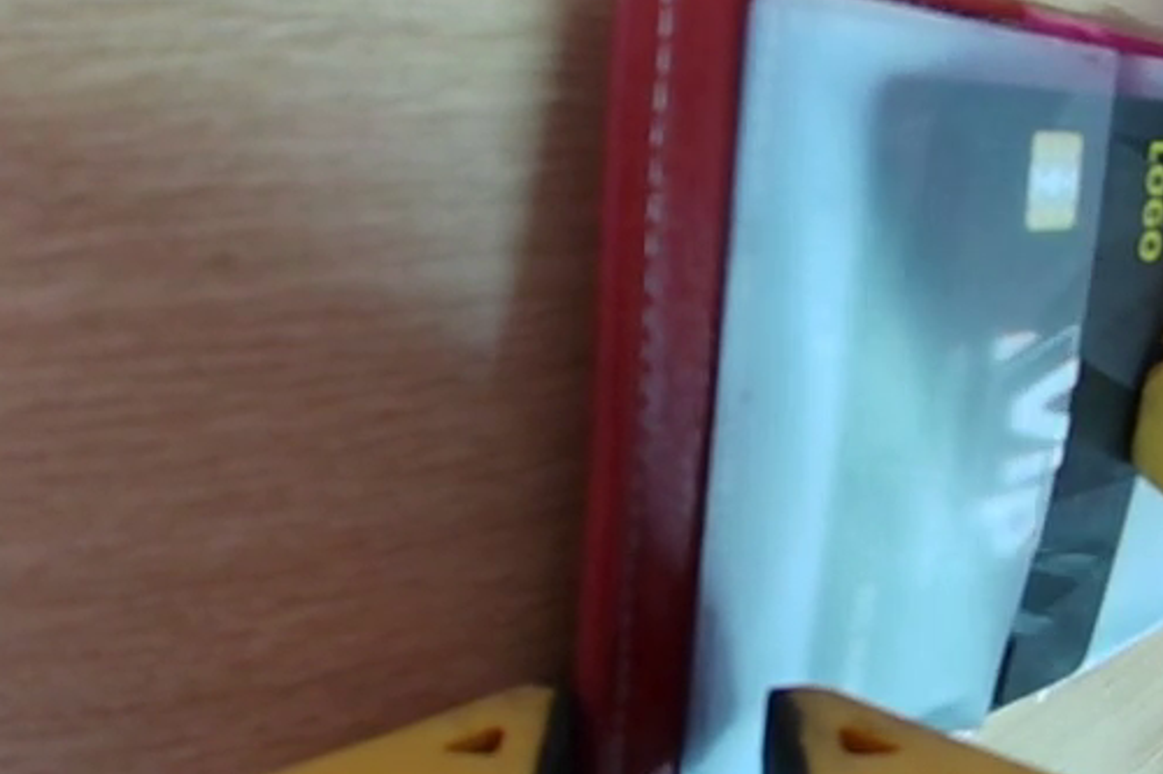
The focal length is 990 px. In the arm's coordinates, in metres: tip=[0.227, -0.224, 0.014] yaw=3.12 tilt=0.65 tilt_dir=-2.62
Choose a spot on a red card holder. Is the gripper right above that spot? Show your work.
Red card holder: pixel (629, 447)
Going straight down, the gripper lands at: (679, 722)
Error right in the image: about -0.005 m
Error up in the image: about 0.032 m
Image right, in the arm's axes = (cos(yaw), sin(yaw)) = (cos(3.12), sin(3.12)) = (-1.000, 0.022)
Image up, in the arm's axes = (-sin(yaw), cos(yaw)) = (-0.022, -1.000)
Move = error right * image right + error up * image up = -0.005 * (-1.000, 0.022) + 0.032 * (-0.022, -1.000) = (0.004, -0.032) m
Goal = tip + move = (0.227, -0.224) + (0.004, -0.032) = (0.231, -0.256) m
Distance to move = sqrt(0.004^2 + (-0.032)^2) = 0.032 m
Lined up (within 0.02 m)? 0.032 >= 0.02, so no
